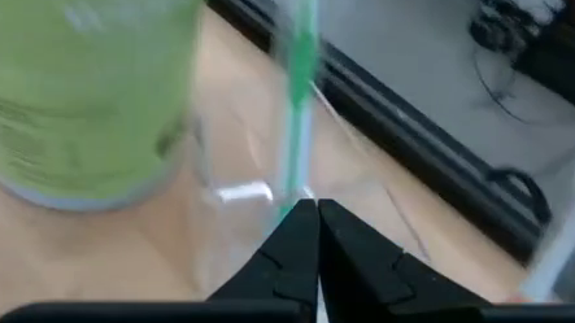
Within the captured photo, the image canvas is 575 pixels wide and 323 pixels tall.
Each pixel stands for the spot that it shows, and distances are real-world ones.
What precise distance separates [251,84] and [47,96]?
6.67 inches

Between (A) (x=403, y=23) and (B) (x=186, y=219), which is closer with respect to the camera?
(B) (x=186, y=219)

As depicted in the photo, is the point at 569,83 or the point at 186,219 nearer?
the point at 186,219

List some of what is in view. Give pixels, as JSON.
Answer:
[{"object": "wrapped green toothbrush", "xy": [300, 77]}]

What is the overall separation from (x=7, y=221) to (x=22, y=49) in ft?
0.368

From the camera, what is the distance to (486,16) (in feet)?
7.523

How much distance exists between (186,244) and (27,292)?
7.2cm

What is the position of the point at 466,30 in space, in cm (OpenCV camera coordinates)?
(93.6, -68.8, 218.9)

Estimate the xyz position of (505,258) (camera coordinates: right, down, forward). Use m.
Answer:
(0.134, 0.060, 0.264)

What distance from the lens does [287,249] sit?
7.6 centimetres

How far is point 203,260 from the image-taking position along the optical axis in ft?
0.699

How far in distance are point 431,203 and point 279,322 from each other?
25.8 centimetres

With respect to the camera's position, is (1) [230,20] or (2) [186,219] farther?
(1) [230,20]

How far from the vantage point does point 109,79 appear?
0.465 ft

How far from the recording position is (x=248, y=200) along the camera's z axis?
0.240m

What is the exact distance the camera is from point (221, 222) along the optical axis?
22.8 cm

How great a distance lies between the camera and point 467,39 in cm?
213.8

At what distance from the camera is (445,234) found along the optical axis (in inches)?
10.37
